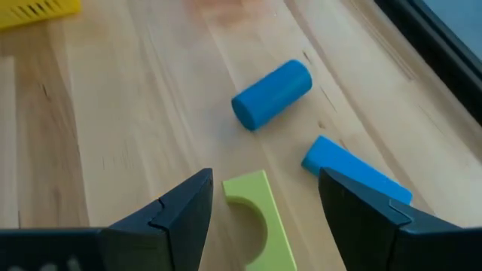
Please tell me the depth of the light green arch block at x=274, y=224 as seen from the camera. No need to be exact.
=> 6 inches.
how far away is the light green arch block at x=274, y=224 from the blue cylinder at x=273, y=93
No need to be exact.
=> 4 inches.
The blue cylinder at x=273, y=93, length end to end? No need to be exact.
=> 3 inches.
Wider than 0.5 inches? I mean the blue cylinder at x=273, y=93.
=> Yes.
